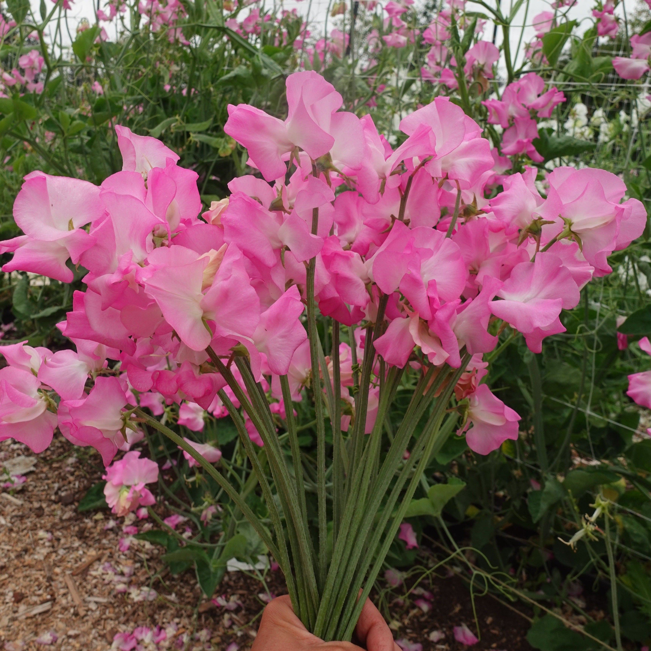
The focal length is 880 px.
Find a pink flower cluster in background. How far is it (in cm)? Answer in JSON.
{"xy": [522, 113], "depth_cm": 81.3}
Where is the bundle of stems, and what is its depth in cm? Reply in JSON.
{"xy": [340, 478], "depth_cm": 47.9}
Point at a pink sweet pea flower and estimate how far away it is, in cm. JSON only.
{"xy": [299, 127], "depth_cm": 39.6}
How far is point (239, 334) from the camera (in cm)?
37.3
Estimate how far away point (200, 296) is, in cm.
36.6
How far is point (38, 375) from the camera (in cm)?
41.5
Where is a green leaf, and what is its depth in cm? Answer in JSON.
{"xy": [560, 145], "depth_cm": 82.5}
